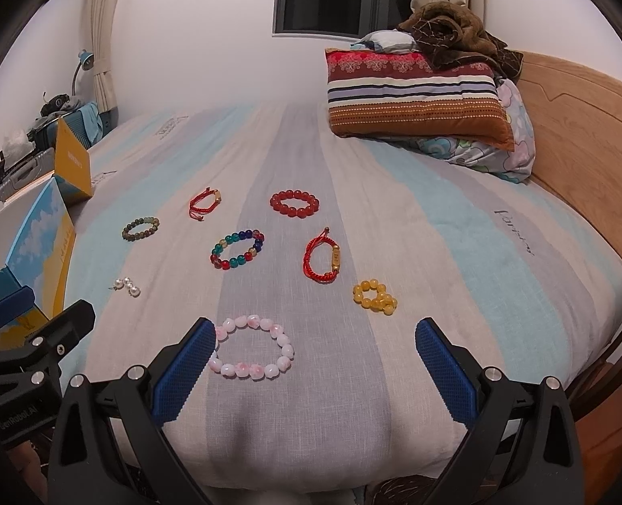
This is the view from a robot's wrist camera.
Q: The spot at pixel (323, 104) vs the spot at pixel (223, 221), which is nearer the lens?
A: The spot at pixel (223, 221)
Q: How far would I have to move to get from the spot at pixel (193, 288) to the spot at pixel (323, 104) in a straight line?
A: Approximately 1.15 meters
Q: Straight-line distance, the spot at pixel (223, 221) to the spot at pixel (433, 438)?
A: Approximately 0.35 meters
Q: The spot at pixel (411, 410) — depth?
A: Approximately 0.15 meters
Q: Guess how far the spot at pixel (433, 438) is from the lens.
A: Approximately 0.13 meters
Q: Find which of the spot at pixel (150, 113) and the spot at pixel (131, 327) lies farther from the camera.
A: The spot at pixel (150, 113)
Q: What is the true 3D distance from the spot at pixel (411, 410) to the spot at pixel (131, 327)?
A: Approximately 0.27 meters
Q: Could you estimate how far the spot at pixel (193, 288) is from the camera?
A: Approximately 0.24 meters
